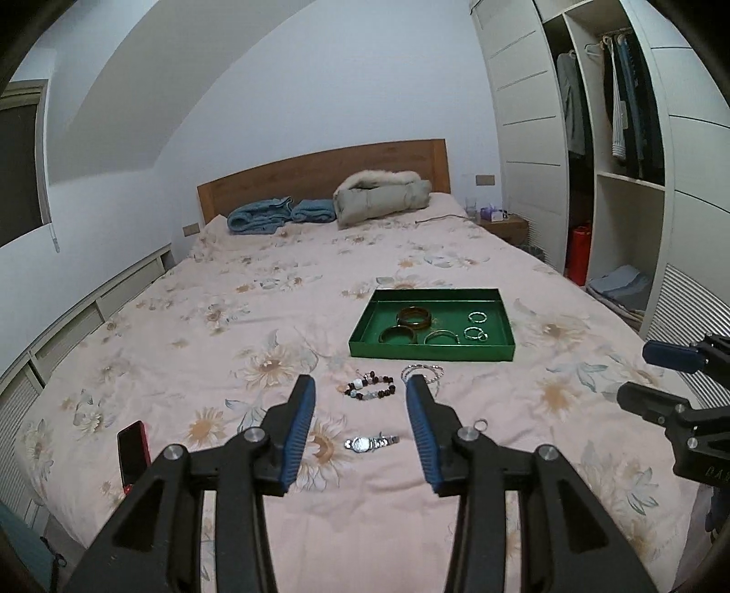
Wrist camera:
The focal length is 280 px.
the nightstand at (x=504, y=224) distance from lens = 1.6 meters
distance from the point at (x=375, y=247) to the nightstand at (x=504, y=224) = 1.1 meters
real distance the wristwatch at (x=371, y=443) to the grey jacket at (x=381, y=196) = 1.3 meters
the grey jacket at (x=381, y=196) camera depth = 1.4 meters
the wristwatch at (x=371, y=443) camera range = 0.3 meters
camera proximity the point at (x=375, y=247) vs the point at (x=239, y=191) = The point at (x=375, y=247)
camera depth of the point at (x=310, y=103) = 1.6 meters
